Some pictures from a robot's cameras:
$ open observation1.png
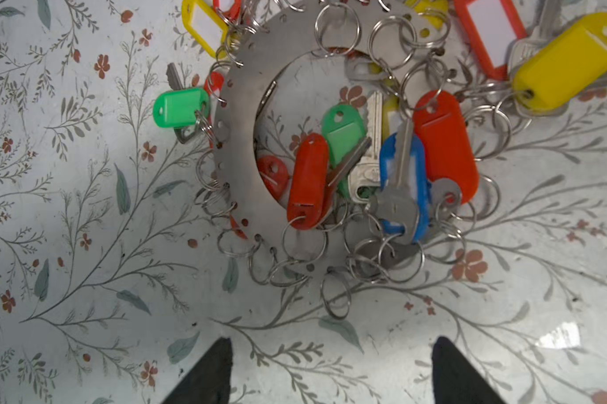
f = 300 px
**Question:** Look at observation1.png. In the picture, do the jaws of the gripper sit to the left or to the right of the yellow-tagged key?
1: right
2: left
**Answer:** 2

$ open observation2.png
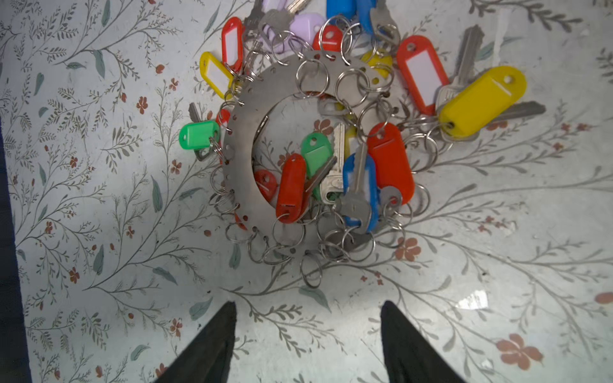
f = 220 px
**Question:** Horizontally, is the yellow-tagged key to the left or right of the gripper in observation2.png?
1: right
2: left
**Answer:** 1

